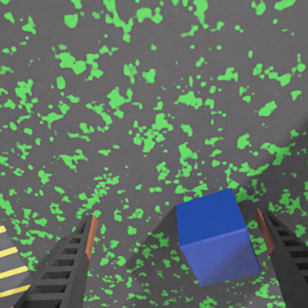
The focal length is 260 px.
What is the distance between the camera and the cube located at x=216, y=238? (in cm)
About 13.7 cm

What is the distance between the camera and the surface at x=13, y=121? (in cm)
About 14.9 cm

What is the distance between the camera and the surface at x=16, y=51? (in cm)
About 13.1 cm

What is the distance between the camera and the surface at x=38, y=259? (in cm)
About 20.6 cm

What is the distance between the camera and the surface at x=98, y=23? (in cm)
About 12.3 cm

